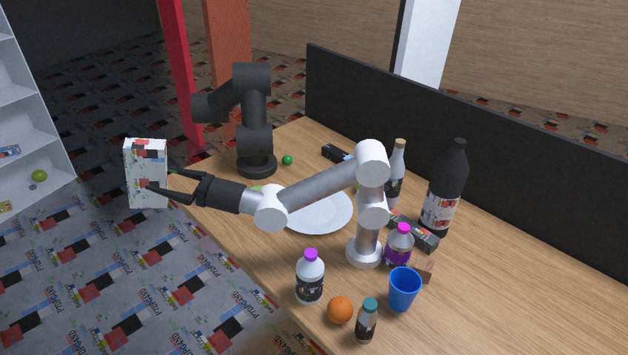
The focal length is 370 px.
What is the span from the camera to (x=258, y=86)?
117.7 centimetres

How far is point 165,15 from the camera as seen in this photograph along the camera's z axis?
84.64 inches

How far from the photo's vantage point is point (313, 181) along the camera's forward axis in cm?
82.0

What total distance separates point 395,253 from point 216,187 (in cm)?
46.7

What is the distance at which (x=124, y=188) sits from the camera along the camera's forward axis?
2.207 meters

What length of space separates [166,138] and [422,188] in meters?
2.011

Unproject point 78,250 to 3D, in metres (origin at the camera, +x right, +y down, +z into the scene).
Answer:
(-1.158, 0.358, 1.829)

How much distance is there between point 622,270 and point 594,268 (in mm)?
62

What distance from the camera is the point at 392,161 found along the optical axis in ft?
3.591

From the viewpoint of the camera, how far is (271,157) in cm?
132.2

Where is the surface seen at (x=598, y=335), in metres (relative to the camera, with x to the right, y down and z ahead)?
(0.656, 0.365, 0.860)

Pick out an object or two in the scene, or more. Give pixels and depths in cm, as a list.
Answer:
- cup (403,283): 90.5 cm
- bottle (366,321): 76.9 cm
- block (423,268): 93.9 cm
- box (145,171): 82.2 cm

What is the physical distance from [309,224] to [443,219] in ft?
1.240

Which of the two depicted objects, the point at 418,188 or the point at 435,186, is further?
the point at 418,188

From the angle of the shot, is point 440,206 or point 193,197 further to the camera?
point 440,206

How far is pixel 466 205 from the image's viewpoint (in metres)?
1.207

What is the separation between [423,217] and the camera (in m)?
1.069

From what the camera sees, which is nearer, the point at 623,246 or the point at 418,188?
the point at 623,246
